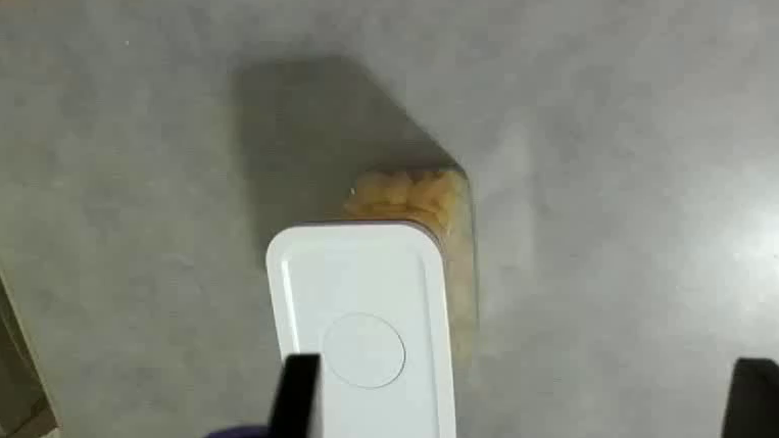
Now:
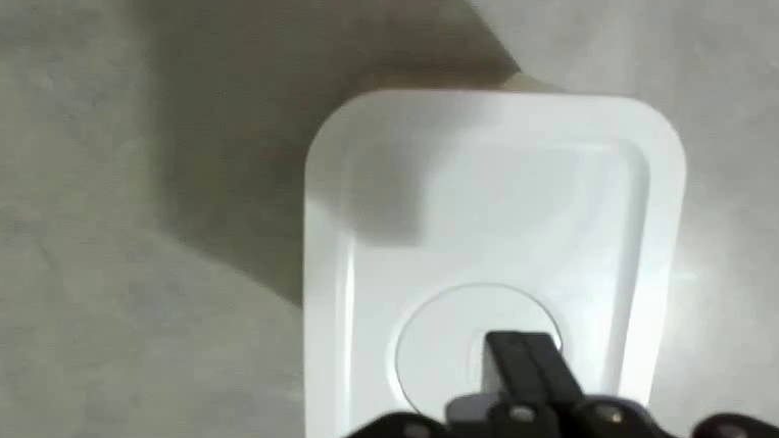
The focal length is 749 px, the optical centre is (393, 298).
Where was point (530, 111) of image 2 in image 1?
[363, 233]
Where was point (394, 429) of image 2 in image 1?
on the gripper
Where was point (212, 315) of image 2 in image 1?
hidden
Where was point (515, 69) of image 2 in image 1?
[453, 164]
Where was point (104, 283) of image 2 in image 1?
[232, 301]
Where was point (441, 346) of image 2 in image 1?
[343, 345]
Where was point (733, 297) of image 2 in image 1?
[627, 304]
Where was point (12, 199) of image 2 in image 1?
[180, 254]
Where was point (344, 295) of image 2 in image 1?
[292, 321]
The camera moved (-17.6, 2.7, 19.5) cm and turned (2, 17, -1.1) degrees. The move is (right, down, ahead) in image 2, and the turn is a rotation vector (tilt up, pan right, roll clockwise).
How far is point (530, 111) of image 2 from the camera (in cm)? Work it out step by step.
Same point in image 1: (363, 233)
Lens distortion: small
Without the rotation = (363, 233) rotated by (-2, -17, 1.1) degrees = (132, 254)
Disparity in x = 132 - 530 = -398 px
Pixels from centre = 132 - 393 = -261 px
Depth = (focal length * move right - pixels from centre * move ahead) / disparity = (749 * (-17.6) - (-261) * 19.5) / (-398) = (-13182.4 - (-5089.5)) / (-398) = -8092.9 / (-398) = 20.3 cm
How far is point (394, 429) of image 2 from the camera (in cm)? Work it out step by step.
Same point in image 1: it moves with the camera, so can't triangulate
Estimated depth: about 11.9 cm
